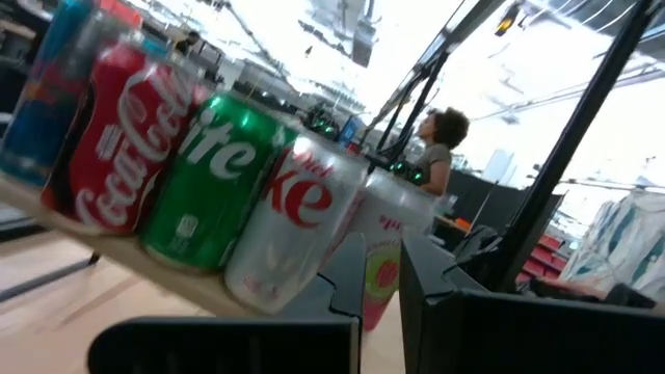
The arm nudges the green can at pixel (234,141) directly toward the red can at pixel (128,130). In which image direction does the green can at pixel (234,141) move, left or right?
Left
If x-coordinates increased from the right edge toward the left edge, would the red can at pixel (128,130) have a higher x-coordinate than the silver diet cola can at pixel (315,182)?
Yes
